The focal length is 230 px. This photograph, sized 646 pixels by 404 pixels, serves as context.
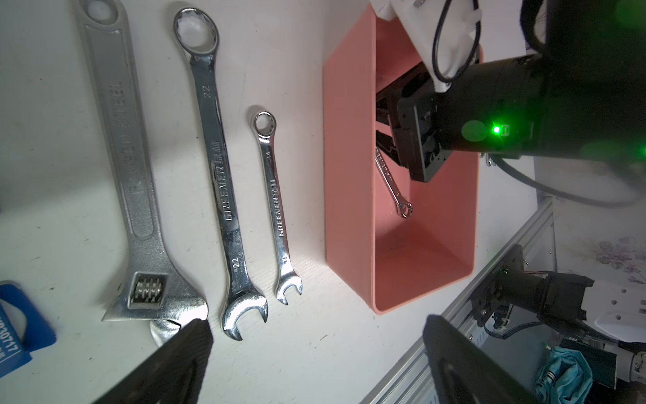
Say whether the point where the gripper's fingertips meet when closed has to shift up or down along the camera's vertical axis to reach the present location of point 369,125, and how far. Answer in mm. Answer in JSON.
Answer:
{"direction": "up", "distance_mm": 102}

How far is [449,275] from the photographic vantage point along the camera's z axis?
243 mm

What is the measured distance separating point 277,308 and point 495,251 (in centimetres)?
45.4

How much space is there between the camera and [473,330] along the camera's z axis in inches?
16.66

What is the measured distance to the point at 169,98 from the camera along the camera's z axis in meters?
0.172

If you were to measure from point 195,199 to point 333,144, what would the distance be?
13.1 cm

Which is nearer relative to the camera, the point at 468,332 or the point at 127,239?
the point at 127,239

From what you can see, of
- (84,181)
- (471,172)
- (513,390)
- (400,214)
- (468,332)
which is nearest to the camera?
(513,390)

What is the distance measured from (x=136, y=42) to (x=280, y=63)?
10.8 cm

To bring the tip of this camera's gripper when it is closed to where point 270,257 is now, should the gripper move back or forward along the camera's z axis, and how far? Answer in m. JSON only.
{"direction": "forward", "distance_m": 0.127}

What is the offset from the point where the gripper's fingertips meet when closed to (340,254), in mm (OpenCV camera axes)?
(20, 1, 128)

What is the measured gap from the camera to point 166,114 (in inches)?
6.77

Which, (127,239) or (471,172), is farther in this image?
(471,172)

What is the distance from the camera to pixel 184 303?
177 millimetres

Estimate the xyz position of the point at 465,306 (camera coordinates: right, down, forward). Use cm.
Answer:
(26.4, 18.0, 40.8)

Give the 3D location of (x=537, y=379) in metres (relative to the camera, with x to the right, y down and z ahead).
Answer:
(0.589, 0.455, 0.608)

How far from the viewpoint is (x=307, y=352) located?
0.822 ft

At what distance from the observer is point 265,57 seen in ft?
0.675

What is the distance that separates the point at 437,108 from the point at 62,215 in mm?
274

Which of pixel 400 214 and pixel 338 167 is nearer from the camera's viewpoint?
pixel 338 167

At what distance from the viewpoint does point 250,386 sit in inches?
8.67

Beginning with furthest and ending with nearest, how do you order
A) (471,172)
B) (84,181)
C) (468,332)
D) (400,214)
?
1. (468,332)
2. (400,214)
3. (471,172)
4. (84,181)

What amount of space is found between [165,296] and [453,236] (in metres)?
0.287

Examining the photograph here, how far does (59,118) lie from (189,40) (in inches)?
3.88

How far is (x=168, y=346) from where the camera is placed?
7.5 centimetres

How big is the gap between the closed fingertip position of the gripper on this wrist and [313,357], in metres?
0.197

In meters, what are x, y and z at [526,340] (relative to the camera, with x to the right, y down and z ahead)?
(0.506, 0.323, 0.552)
